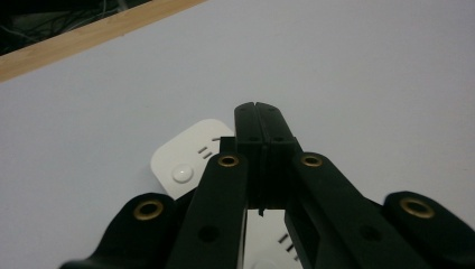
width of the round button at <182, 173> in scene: 0.014 meters
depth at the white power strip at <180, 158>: 0.180 meters
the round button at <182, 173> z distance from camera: 0.172 meters
